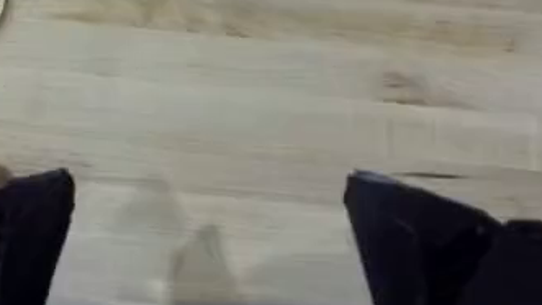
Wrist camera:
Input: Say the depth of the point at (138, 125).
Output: Roughly 483 mm.
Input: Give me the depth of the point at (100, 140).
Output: 477 mm.
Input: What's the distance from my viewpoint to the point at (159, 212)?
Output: Around 471 mm.
